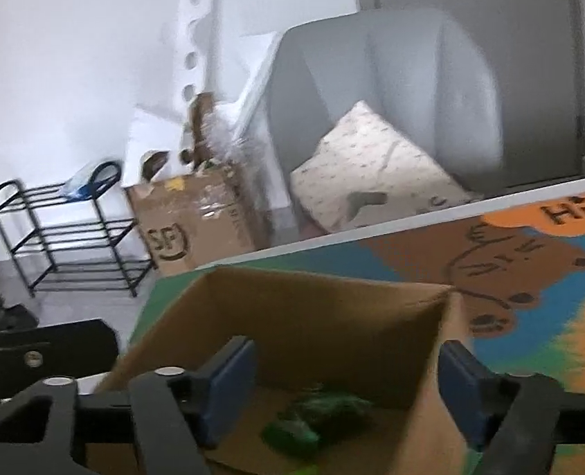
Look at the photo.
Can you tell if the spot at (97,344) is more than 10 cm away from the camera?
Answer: yep
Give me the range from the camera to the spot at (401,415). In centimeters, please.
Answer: 30.3
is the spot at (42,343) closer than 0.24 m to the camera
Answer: yep
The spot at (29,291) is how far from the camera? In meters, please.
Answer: 2.140
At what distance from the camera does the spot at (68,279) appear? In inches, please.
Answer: 86.1
